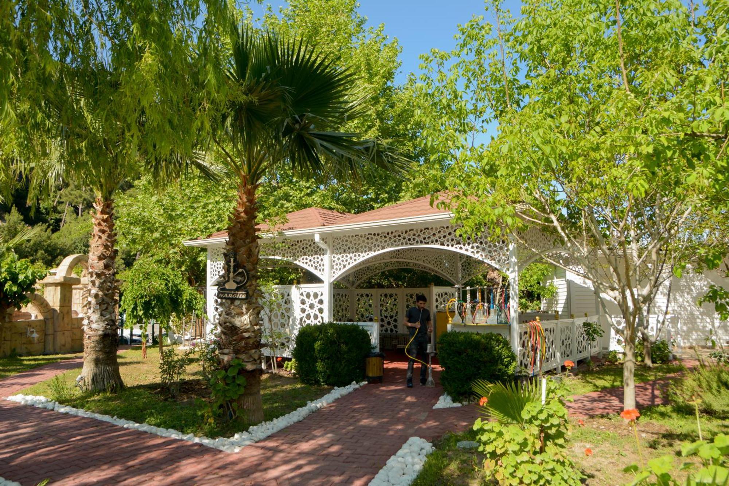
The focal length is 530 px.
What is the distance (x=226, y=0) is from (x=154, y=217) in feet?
43.2

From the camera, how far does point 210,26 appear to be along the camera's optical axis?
4816 millimetres

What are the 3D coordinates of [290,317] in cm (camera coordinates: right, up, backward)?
(-165, -166, -1172)

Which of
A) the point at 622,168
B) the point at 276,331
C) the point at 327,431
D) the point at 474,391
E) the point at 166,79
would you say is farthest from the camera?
the point at 276,331

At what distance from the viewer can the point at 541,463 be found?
434 cm

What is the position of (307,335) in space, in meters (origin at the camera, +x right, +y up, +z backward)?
(-1.10, -1.80, -10.18)

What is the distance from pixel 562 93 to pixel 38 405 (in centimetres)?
930

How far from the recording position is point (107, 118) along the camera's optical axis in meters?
4.53

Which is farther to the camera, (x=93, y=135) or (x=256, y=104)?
(x=256, y=104)

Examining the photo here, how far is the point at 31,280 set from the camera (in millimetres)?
14273

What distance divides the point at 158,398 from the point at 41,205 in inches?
185

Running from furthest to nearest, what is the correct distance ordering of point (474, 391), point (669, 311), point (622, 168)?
point (669, 311), point (474, 391), point (622, 168)

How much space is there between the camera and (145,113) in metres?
4.89

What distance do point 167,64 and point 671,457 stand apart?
4579 millimetres

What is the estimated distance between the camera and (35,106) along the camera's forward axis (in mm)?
4094

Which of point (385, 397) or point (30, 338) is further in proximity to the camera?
point (30, 338)

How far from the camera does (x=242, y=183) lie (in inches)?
287

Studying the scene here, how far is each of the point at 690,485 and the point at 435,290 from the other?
11.6 m

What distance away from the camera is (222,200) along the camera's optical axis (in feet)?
56.9

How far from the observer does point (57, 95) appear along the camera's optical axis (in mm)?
4336

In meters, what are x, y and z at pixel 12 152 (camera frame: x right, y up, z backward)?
(-3.02, 0.78, -4.52)

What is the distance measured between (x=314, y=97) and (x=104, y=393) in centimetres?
619

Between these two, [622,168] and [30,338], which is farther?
[30,338]
